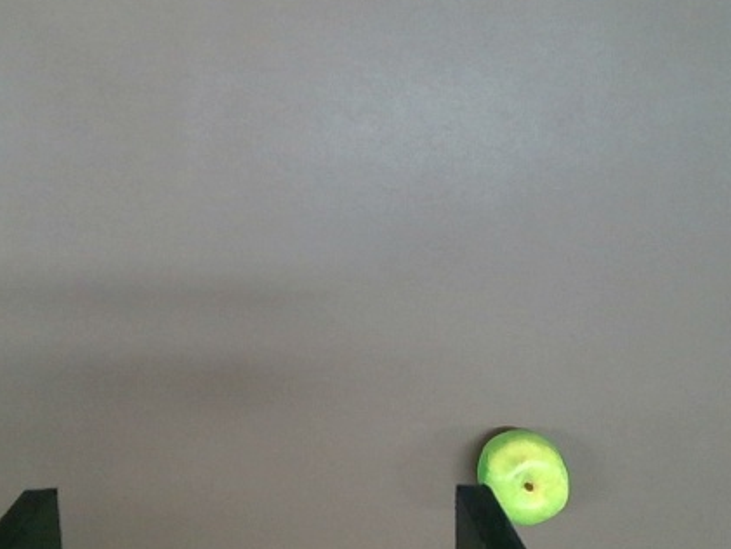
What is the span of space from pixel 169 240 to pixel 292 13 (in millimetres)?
242

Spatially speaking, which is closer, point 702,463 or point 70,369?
point 70,369

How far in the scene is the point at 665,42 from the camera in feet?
2.067

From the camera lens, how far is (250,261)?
2.086 feet

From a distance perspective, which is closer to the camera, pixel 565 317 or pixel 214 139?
pixel 214 139

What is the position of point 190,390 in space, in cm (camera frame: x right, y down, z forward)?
(-17.2, 11.3, 64.9)

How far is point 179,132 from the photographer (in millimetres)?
616

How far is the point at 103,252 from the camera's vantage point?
626mm

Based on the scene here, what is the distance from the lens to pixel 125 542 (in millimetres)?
667

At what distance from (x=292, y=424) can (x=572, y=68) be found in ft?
1.399

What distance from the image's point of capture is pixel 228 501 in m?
0.666

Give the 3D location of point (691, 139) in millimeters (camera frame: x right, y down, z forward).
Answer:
(300, -125, 643)

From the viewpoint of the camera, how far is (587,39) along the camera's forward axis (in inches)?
24.63

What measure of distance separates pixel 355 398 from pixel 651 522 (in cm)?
31.8

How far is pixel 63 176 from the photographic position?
61.4cm

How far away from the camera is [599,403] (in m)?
0.673

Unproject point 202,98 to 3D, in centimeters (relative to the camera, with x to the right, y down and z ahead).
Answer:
(-15.3, -16.5, 61.3)

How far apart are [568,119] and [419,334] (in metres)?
0.243

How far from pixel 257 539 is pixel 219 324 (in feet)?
0.731

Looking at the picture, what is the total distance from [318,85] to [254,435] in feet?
1.121
